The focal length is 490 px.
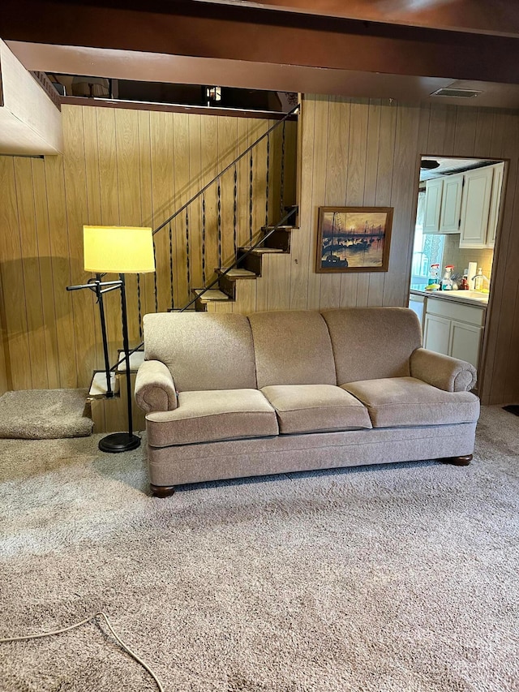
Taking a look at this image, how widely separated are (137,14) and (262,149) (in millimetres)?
1906

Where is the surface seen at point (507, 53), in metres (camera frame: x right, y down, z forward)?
(1.56, -1.84, 3.06)

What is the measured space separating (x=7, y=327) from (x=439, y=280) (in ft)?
16.2

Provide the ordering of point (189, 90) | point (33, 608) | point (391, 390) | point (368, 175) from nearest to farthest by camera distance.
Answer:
point (33, 608) → point (391, 390) → point (368, 175) → point (189, 90)

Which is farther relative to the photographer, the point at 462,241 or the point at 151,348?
the point at 462,241

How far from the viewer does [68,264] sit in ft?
13.7

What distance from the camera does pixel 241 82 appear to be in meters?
3.14

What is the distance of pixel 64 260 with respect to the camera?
417cm

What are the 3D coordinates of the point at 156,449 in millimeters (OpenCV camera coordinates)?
(-578, 585, 2740)

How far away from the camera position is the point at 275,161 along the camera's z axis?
4.46 m

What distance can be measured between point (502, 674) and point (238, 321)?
251cm

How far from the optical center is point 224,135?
4.29m

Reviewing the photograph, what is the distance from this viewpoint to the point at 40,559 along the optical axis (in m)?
2.25

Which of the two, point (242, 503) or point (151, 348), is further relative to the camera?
point (151, 348)

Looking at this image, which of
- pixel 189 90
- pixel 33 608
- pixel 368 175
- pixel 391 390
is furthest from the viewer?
pixel 189 90

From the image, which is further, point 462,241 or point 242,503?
point 462,241

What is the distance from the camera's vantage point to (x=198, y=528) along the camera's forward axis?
8.23ft

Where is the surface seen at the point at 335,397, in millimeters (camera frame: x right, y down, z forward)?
(480, 328, 3076)

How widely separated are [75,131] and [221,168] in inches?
48.9

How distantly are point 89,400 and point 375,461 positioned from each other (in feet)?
6.97

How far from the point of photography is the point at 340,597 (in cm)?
204

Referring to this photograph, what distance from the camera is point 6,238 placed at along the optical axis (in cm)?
405

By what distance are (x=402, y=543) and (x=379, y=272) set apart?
2.31 meters
